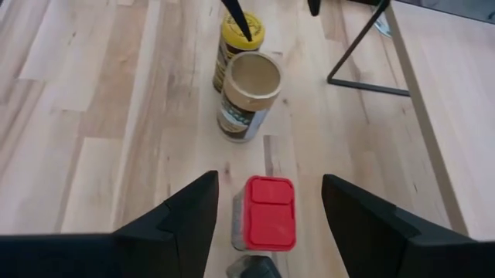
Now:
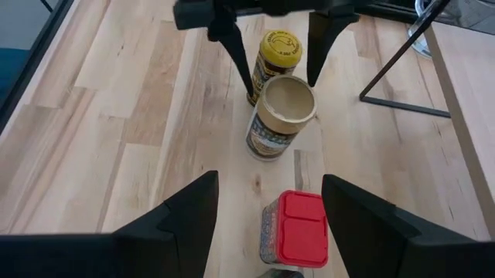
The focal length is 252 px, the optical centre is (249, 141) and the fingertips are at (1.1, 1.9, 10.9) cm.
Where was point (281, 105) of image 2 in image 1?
[247, 81]
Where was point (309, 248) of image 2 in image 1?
[277, 232]
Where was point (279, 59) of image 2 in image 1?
[241, 42]
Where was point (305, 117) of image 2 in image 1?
[272, 91]
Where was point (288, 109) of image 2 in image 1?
[255, 85]
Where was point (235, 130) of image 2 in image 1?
[202, 117]
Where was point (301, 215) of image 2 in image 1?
[268, 199]
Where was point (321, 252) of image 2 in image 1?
[288, 235]
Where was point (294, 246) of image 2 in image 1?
[261, 231]
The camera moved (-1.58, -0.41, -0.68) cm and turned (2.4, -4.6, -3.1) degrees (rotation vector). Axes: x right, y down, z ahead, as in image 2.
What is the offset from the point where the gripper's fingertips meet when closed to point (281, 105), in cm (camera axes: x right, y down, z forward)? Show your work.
In image 1: (247, 81)
Lens distortion: small, but the shift is too small to rely on once the turn is undone
Estimated depth ≈ 25.5 cm
Right of the camera = (x − centre x) × depth / focal length = (281 − 249) × 25.5 / 252 = 3.2 cm
Down from the camera = (y − centre y) × depth / focal length = (105 − 141) × 25.5 / 252 = -3.6 cm
From the fingertips = (right, down, depth) − fingertips = (3.2, -3.6, 25.5) − (1.1, 1.9, 10.9) = (2.1, -5.5, 14.6) cm
If I closed now, would that point be between the fingertips? no
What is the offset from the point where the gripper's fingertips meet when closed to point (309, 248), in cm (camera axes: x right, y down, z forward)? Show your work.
In image 1: (277, 232)
Lens distortion: small
Corrected for the turn = (277, 232) rotated by (-2.4, 4.6, 3.1) degrees = (293, 247)
Shift in x = 293 − 309 = -16 px
Pixels from centre = 293 − 249 = 44 px
Depth = (focal length × move right − pixels from centre × move ahead) / shift = (252 × (-1.58) − 44 × (-0.68)) / (-16) = (-398.16 − (-29.92)) / (-16) = -368.24 / (-16) = 23.0 cm
Right of the camera ≈ 5.6 cm
Down from the camera ≈ 9.9 cm
From the fingertips = (right, down, depth) − fingertips = (5.6, 9.9, 23.0) − (1.1, 1.9, 10.9) = (4.5, 8.0, 12.1) cm
If I closed now, would that point be between the fingertips? no
